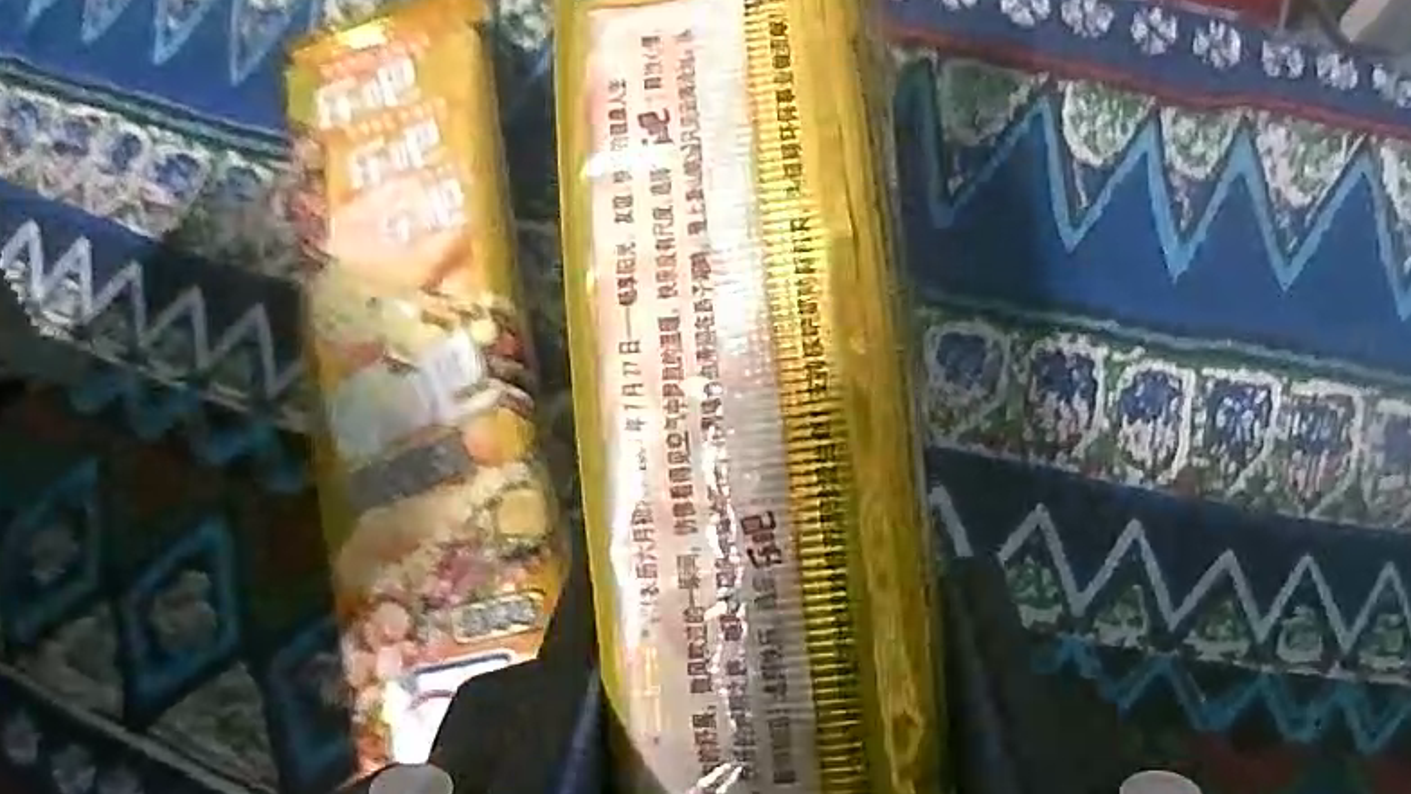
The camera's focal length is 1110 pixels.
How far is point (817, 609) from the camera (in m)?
0.093
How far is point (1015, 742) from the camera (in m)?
0.085
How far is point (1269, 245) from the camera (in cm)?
20.2
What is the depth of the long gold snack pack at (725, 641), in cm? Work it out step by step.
True size: about 3.0 cm
Endpoints: (597, 655), (937, 619)
Size in pixels = sqrt((937 - 597)^2 + (655 - 619)^2) = 342 px
Depth = focal length * true size / size in pixels = 1110 * 3.0 / 342 = 9.7 cm
